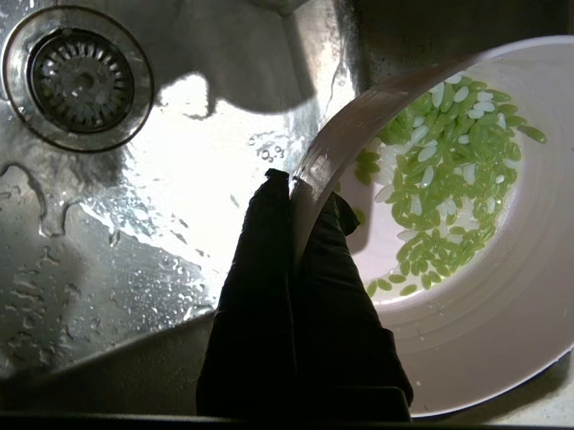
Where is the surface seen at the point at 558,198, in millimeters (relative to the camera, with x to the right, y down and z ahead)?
(102, -6, 158)

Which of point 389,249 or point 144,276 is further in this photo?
point 144,276

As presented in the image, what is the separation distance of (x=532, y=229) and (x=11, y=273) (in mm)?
410

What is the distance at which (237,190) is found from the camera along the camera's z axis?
1.263ft

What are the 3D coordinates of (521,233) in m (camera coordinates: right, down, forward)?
(0.095, 0.008, 0.168)

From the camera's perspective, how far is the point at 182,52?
322 mm

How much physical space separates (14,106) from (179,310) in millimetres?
251

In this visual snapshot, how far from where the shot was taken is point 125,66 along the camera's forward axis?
31.3cm

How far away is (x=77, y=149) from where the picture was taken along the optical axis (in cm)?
32.6

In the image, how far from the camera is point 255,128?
367 mm

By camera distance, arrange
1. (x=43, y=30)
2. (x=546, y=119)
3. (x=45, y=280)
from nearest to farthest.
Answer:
(x=546, y=119)
(x=43, y=30)
(x=45, y=280)

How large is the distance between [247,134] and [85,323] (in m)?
0.26

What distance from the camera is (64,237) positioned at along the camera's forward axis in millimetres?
352

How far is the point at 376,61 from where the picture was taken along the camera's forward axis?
33.9 cm

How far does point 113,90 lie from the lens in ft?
1.04

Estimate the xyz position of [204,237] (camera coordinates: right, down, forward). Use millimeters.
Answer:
(-86, 23, 394)

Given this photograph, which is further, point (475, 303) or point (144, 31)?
point (144, 31)

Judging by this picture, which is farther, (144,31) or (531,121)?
(144,31)

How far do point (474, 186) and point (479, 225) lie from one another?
0.02m

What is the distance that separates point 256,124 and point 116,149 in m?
0.13

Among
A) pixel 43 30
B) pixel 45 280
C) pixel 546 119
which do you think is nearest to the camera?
pixel 546 119

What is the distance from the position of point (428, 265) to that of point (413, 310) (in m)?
0.02

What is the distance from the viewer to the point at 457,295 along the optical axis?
174 mm
